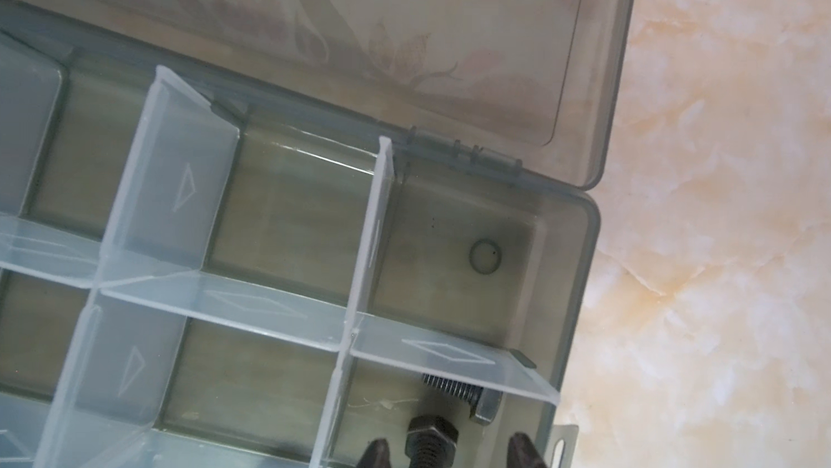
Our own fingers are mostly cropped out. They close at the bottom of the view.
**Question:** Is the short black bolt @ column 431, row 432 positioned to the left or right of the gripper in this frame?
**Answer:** Hmm, left.

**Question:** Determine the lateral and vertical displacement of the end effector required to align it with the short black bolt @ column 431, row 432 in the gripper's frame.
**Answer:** It's 1.0 cm left and 5.2 cm down.

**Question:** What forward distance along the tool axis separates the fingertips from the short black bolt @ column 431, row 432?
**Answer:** 5.1 cm.

